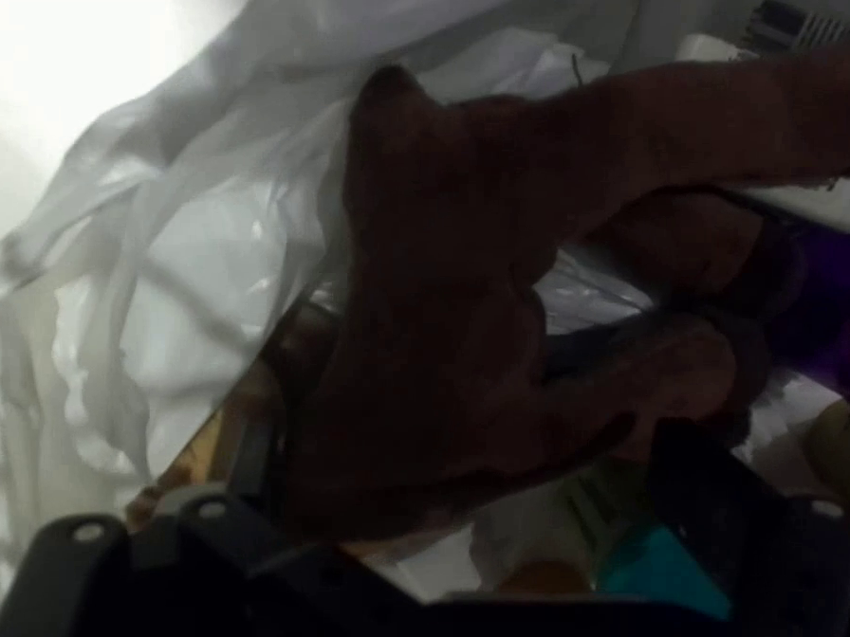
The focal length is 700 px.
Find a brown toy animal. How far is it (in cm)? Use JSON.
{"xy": [489, 178], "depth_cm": 14.5}
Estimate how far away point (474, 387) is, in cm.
15.4
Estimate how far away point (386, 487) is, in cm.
16.4
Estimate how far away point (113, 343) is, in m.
0.171
